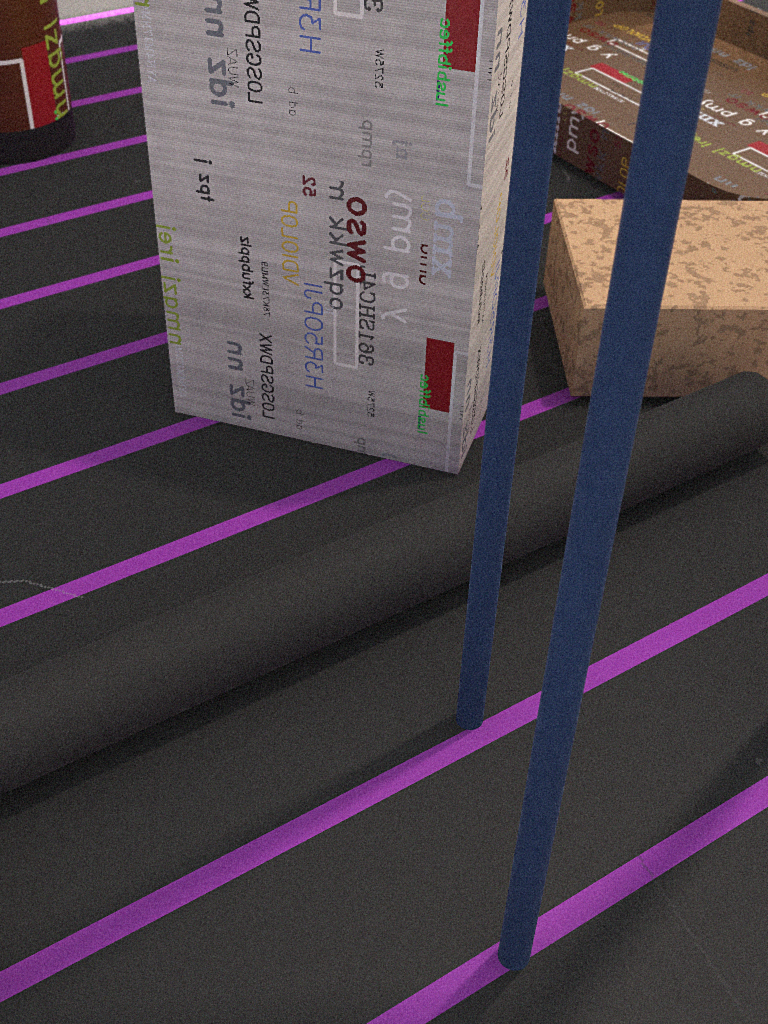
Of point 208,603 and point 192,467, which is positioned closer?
point 208,603

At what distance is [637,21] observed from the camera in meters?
0.684

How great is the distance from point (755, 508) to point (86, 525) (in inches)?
8.03

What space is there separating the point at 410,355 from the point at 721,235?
0.452 ft

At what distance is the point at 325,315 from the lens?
369 mm

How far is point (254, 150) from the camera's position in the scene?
34.2cm

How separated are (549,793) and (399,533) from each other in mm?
120

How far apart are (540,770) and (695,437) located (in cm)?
18.0

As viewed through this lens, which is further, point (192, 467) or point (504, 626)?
point (192, 467)

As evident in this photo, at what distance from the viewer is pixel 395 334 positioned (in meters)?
0.366

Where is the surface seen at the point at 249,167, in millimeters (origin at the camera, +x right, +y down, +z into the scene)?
(-37, -96, 346)

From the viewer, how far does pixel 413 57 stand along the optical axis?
0.311 metres

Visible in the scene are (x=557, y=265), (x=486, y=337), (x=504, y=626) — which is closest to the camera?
(x=504, y=626)

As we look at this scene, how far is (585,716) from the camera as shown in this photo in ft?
1.052

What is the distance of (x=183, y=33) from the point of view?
32.7 cm

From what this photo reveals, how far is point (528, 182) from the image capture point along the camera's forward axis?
8.57 inches

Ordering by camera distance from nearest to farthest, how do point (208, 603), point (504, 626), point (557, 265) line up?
point (208, 603), point (504, 626), point (557, 265)

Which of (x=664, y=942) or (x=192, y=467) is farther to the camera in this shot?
(x=192, y=467)

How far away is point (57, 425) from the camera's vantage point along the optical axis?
40.7 cm

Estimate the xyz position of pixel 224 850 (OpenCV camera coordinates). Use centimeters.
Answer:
(-3.7, 7.8, 28.8)

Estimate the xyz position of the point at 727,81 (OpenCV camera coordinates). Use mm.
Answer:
(172, -216, 624)

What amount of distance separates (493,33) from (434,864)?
0.198 meters

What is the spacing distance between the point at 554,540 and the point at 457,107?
0.402ft
